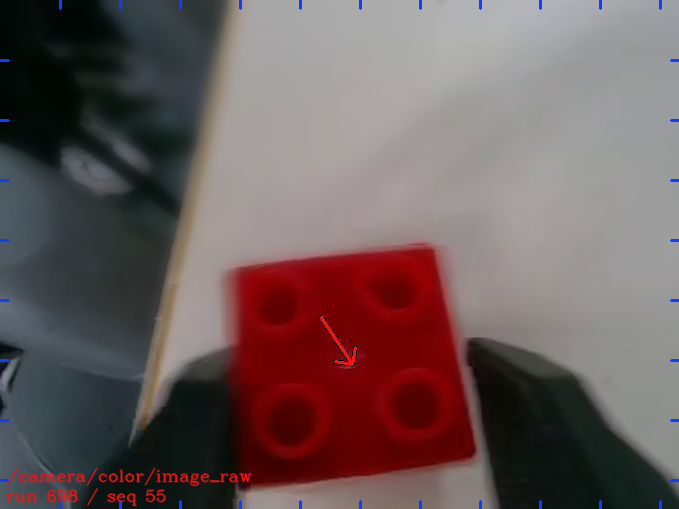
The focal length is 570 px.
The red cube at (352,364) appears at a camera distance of 3.5 inches.
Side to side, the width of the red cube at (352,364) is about 1.4 inches.
